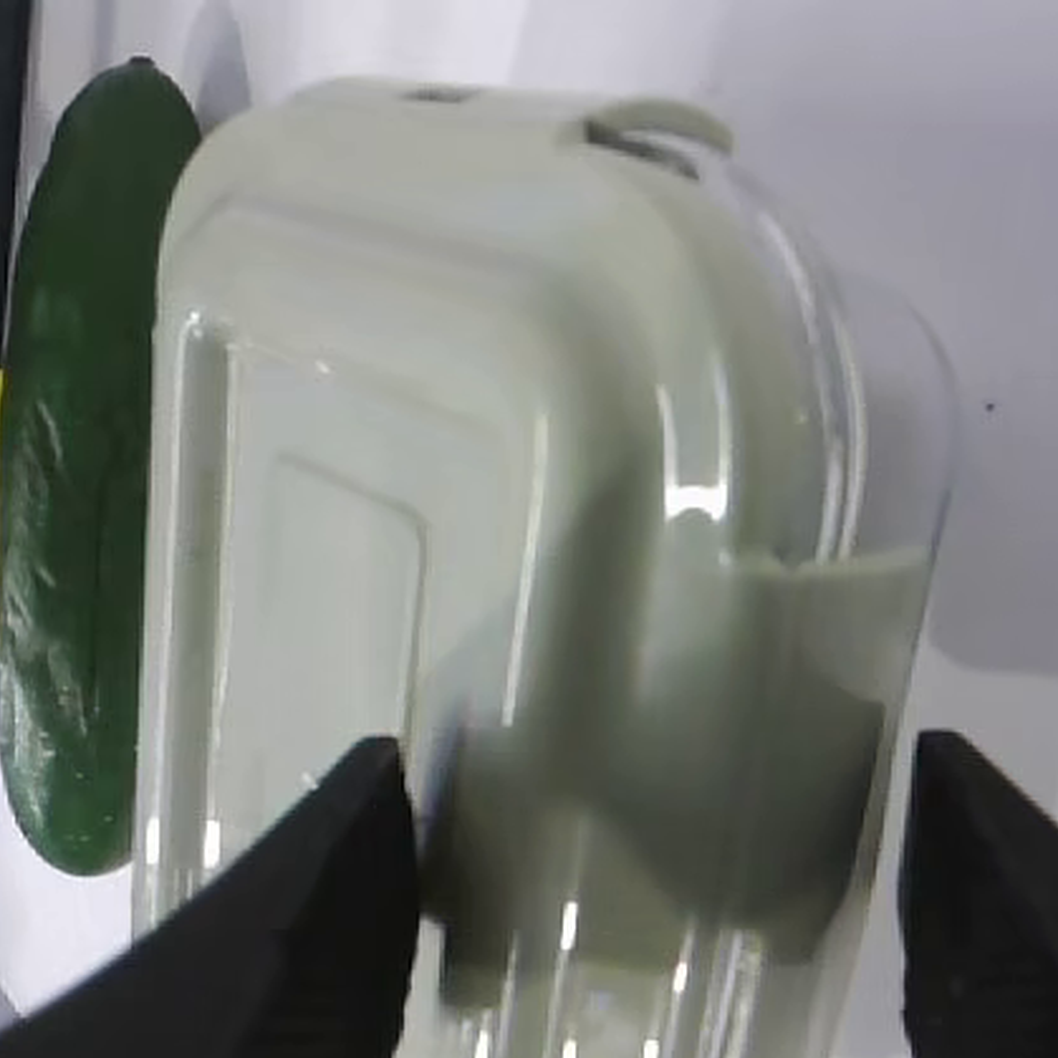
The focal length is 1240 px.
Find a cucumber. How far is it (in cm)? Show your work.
Location: (79, 364)
Edge pixels: (42, 856), (119, 67)
Span in the image = √((119 - 42)² + (856 - 67)²) = 793 px
True span ≈ 17.0 cm
Distance from the camera = focal length · true span / span in the image = 1240 · 17.0 / 793 = 26.6 cm
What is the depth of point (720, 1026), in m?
0.11
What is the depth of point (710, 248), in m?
0.10
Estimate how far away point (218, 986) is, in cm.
7.7
